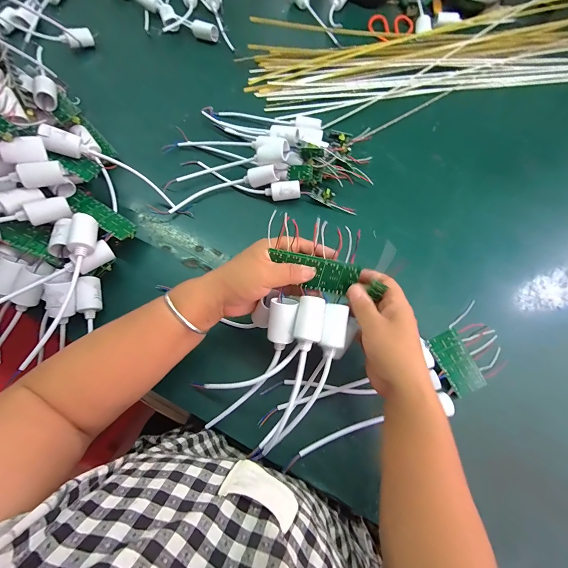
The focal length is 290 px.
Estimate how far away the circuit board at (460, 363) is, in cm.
36.6
